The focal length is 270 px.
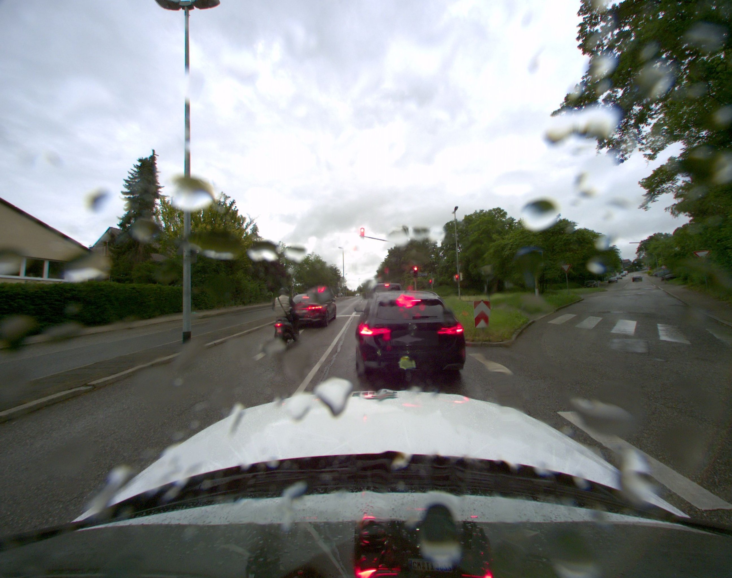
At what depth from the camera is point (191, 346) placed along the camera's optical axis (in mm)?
7409

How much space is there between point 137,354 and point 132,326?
422 inches

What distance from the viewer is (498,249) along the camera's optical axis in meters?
19.4

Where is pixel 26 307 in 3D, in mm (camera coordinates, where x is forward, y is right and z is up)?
(11422, -14376, -821)

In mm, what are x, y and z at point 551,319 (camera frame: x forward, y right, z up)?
(11326, 7455, -1305)

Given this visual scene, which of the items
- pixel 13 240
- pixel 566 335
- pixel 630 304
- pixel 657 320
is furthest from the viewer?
pixel 13 240

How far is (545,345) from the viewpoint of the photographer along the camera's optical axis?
22.2 feet

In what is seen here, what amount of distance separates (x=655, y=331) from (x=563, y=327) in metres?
2.22

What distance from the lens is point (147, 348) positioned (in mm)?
8071

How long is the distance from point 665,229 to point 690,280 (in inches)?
541

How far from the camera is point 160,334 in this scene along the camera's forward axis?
11.2 metres

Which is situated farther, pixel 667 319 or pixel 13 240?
pixel 13 240

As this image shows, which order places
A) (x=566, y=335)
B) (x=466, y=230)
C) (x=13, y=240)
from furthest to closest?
(x=466, y=230)
(x=13, y=240)
(x=566, y=335)

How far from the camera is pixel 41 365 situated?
657 cm

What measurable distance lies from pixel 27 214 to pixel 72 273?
4.34 metres

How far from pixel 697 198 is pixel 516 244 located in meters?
37.6

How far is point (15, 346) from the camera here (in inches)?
381

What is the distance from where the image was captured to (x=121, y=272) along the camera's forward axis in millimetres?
24209

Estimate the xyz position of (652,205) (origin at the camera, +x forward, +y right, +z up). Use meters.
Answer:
(21.85, 22.44, 6.44)

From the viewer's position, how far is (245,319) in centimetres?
1548

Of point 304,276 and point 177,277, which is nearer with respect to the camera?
point 177,277

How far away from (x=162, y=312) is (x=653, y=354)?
2432 centimetres

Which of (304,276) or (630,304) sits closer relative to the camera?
(630,304)
